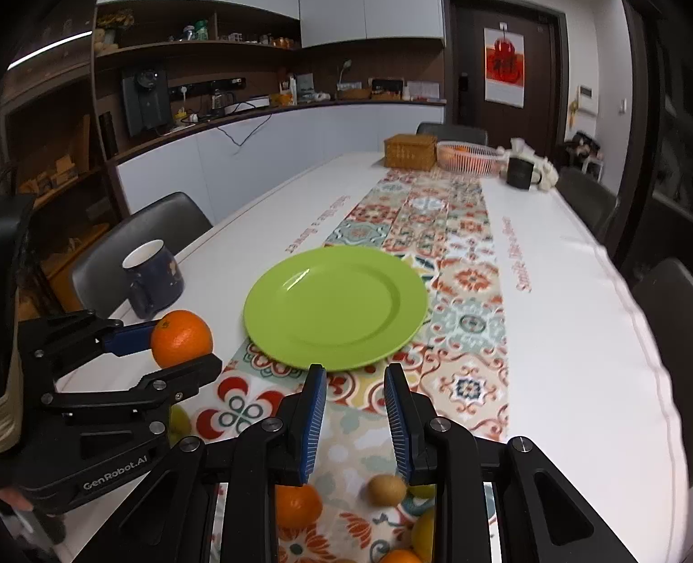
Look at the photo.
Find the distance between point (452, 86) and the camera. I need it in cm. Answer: Depth: 163.3 centimeters.
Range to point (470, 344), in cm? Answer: Around 27.9 centimeters.
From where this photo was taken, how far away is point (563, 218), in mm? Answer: Close to 559 millimeters.
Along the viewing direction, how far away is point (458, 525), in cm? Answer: Maybe 3.5 centimeters.
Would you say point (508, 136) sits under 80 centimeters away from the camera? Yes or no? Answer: No
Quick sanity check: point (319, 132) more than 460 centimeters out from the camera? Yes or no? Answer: No
